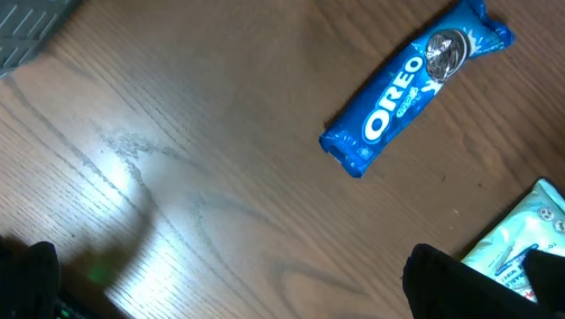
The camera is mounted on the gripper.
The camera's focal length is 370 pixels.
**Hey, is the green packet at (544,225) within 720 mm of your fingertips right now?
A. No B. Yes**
B. Yes

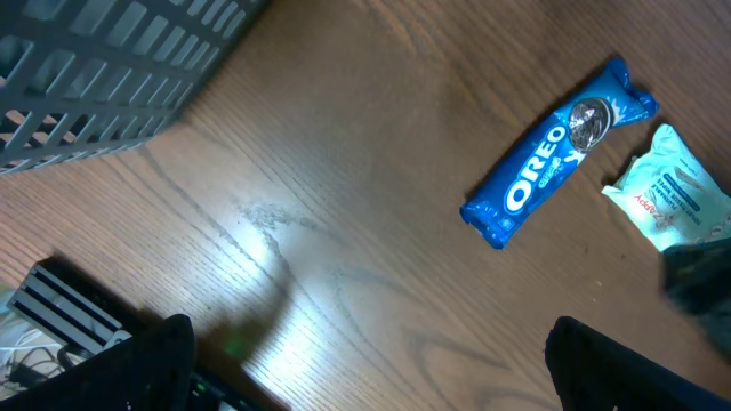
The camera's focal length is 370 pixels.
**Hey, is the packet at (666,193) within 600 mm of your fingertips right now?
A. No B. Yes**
B. Yes

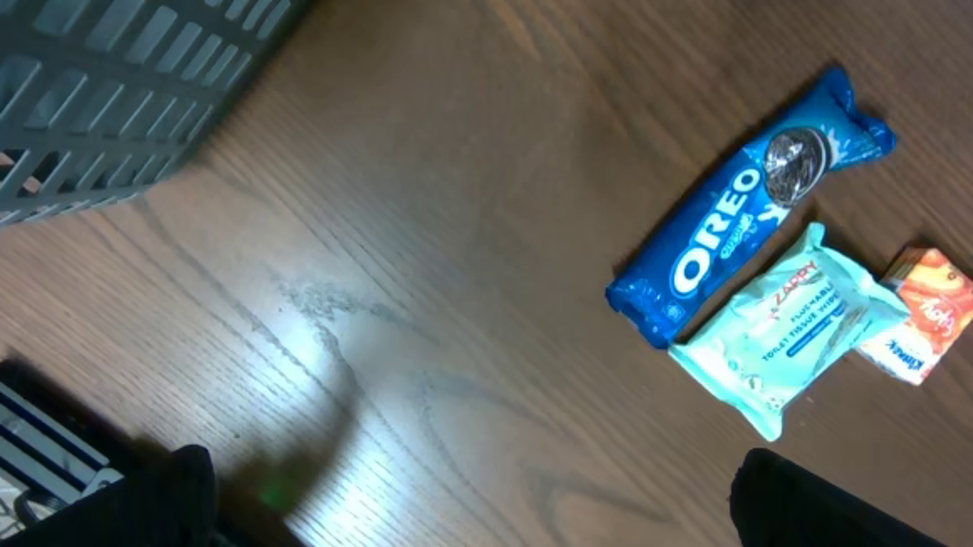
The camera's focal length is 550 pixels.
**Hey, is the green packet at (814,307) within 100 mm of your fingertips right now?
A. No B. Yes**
A. No

